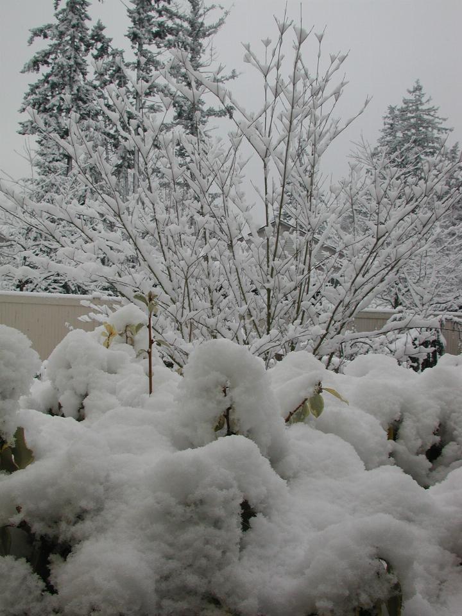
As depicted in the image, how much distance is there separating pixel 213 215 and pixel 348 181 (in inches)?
41.1

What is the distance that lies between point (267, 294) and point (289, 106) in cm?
103

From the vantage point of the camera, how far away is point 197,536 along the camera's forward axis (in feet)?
2.05

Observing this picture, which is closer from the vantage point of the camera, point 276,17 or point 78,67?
point 276,17

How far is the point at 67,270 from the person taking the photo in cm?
245

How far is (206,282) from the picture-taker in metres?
2.84

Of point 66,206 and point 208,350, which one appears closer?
point 208,350

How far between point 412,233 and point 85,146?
6.80 ft

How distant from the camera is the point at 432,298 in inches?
181

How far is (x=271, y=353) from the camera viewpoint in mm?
2678

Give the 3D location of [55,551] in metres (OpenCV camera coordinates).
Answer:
(-0.26, 0.36, 0.66)

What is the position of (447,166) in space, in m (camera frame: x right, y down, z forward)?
(1.24, -0.81, 2.60)

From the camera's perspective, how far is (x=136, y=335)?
165 centimetres

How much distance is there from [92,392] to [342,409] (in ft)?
2.14

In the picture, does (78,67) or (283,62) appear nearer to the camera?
(283,62)

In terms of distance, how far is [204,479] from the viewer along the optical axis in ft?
2.15

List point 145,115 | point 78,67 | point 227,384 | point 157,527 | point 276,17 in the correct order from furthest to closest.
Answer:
point 78,67, point 145,115, point 276,17, point 227,384, point 157,527

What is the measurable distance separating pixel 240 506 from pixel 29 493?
31 centimetres

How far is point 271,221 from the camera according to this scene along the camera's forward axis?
300cm

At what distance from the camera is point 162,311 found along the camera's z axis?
8.98 feet

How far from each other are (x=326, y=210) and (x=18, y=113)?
57.3 ft

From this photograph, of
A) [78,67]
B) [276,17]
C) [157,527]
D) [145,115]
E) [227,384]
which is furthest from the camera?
[78,67]

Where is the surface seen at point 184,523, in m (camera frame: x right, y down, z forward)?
(-0.07, 0.30, 0.64)
